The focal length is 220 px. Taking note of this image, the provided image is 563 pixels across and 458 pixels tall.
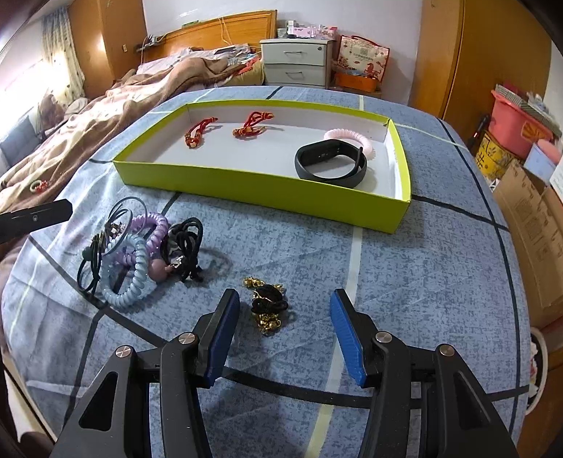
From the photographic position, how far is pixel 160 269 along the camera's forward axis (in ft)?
0.415

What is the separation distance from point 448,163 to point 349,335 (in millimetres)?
256

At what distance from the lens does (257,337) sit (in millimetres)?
108

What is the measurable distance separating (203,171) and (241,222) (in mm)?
48

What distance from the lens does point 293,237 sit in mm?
150

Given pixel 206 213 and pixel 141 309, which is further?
pixel 206 213

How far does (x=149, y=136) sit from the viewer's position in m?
0.223

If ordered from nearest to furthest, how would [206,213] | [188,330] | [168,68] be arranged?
[188,330] → [206,213] → [168,68]

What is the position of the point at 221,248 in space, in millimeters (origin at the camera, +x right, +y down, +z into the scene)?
(-40, 13, 147)

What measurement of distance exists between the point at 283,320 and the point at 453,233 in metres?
0.153

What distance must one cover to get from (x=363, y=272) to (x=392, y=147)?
0.449 ft

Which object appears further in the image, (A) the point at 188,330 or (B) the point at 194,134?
(B) the point at 194,134

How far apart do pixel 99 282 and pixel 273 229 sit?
0.466 ft

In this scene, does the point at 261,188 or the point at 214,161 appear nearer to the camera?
the point at 261,188

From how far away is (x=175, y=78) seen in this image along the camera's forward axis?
65.6cm

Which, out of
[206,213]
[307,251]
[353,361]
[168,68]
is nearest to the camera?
[353,361]

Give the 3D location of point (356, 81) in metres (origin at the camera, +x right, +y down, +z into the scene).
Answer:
(0.502, -1.008, 1.218)

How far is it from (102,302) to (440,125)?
19.60 inches

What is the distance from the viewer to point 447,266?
12.9cm

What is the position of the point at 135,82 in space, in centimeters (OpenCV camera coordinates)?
(-107.6, -110.0, 112.7)

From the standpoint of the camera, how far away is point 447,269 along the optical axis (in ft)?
0.416

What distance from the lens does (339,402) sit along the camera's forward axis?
8.3 cm

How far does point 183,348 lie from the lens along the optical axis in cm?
6.8
